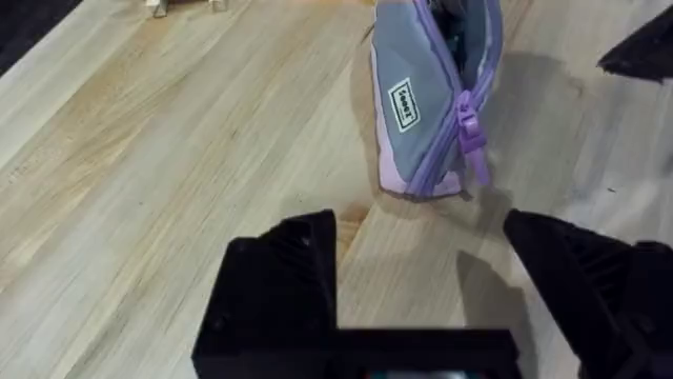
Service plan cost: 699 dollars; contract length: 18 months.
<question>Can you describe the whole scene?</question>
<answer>A camera looks down at a pale wooden surface with visible grain. A partly open grey pouch with purple trim and a small label rests near the top, casting shadows. Black gripper fingers reach in from the bottom, and a dark object pokes in at the right edge.</answer>
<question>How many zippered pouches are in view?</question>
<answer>One</answer>
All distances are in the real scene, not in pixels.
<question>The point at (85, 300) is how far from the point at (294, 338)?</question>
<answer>About 29.7 cm</answer>
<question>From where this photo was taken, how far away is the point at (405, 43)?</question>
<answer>About 28.5 cm</answer>
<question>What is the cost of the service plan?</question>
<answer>699 dollars</answer>
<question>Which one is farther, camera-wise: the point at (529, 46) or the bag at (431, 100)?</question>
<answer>The point at (529, 46)</answer>
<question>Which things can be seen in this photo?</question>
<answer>A grey and purple zippered pouch, a light wooden surface, black gripper fingers, and a dark object at the right edge.</answer>
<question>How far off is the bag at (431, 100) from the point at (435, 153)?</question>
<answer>About 3.7 cm</answer>
